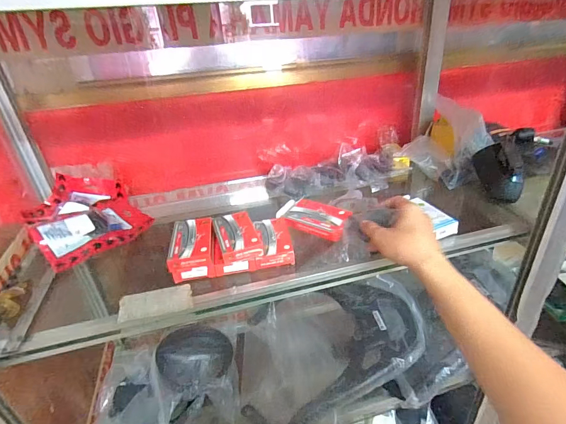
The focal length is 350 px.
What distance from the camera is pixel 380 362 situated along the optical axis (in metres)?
0.666

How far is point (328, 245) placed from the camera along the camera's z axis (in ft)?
2.922

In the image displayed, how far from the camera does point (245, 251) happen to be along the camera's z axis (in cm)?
48.8

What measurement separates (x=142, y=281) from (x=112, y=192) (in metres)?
0.409

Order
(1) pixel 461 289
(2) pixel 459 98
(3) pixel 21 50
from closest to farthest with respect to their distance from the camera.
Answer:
(1) pixel 461 289 → (3) pixel 21 50 → (2) pixel 459 98

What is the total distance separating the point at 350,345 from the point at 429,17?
2.190 ft

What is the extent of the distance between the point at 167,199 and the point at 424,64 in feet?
1.984

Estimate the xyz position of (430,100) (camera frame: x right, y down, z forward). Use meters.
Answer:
(0.322, -0.243, 0.745)

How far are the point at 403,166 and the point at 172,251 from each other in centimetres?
49.2

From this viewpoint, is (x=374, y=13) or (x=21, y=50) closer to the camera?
(x=21, y=50)

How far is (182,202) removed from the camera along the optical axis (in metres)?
0.770

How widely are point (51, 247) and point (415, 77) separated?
0.760 meters

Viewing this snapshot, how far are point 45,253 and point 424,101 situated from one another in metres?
0.757

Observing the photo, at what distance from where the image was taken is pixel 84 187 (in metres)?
0.690

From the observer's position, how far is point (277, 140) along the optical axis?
0.932 metres

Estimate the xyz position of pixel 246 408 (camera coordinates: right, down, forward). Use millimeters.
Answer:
(-72, 397, 719)

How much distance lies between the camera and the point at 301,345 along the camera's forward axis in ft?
2.532

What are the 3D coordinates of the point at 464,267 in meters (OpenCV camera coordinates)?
(0.457, 0.140, 0.851)

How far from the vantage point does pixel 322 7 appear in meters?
0.651

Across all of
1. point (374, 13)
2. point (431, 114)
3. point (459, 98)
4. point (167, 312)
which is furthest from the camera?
point (459, 98)

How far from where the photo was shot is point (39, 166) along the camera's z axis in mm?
671

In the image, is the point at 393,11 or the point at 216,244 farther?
the point at 393,11
